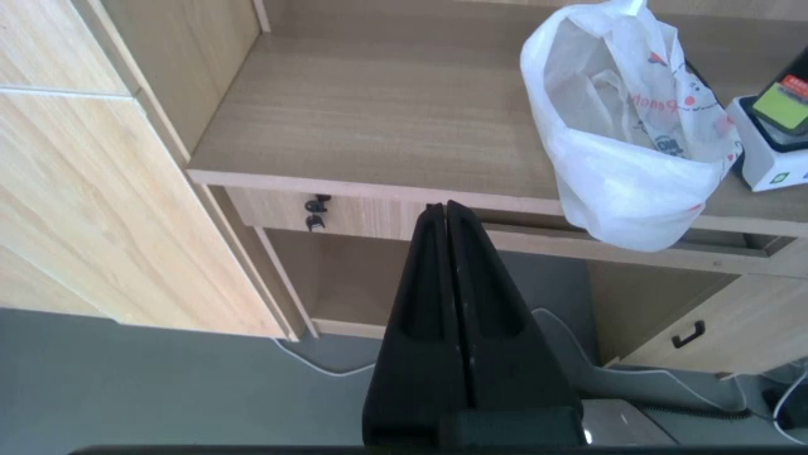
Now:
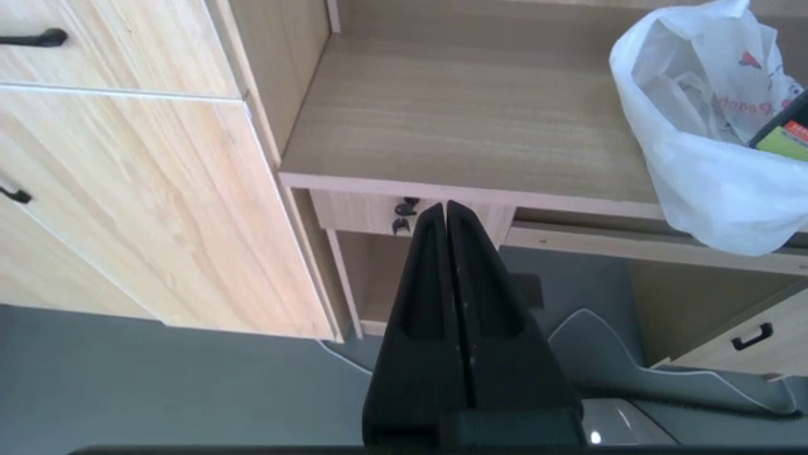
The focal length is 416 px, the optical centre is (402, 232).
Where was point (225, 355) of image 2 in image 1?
[181, 353]
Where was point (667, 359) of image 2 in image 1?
[617, 358]
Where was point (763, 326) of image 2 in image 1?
[696, 324]
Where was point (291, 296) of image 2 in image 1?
[232, 293]
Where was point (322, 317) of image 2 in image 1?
[267, 315]
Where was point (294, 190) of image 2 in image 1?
[211, 187]
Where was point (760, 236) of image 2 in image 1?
[648, 232]
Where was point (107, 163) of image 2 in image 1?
[19, 160]
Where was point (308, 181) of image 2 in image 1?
[220, 178]
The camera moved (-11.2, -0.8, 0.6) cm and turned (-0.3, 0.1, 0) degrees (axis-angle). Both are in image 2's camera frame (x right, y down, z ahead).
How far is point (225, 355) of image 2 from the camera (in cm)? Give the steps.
Match in image 1: (181, 353)
Lens distortion: small
Corrected for the turn = (181, 353) rotated by (0.3, -0.1, 0) degrees = (180, 351)
Parallax in x = 180 − 225 = -45 px
Pixels from centre = 180 − 402 = -222 px
Depth = (focal length × move right − pixels from centre × move ahead) / parallax = (416 × (-11.2) − (-222) × 0.6) / (-45) = (-4659.2 − (-133.2)) / (-45) = -4526 / (-45) = 100.6 cm
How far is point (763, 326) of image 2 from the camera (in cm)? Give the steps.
Match in image 1: (696, 324)
Lens distortion: small
Corrected for the turn = (696, 324) rotated by (0.3, -0.1, 0) degrees = (695, 322)
Parallax in x = 695 − 763 = -68 px
Pixels from centre = 695 − 402 = 293 px
Depth = (focal length × move right − pixels from centre × move ahead) / parallax = (416 × (-11.2) − 293 × 0.6) / (-68) = (-4659.2 − 175.8) / (-68) = -4835 / (-68) = 71.1 cm
